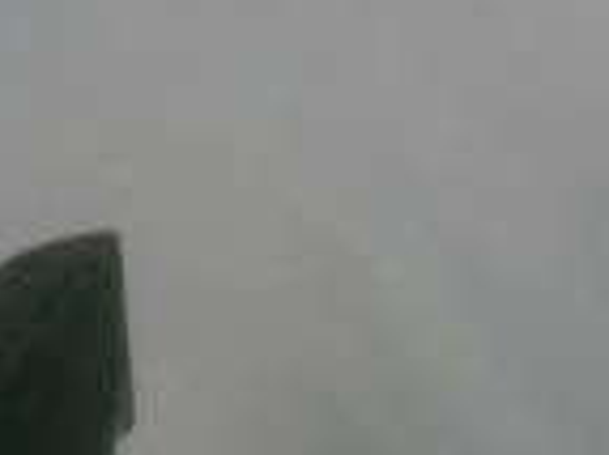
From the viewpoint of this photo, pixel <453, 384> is 187mm away.
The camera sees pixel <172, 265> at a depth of 203mm.
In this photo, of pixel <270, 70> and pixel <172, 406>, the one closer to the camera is pixel <172, 406>.
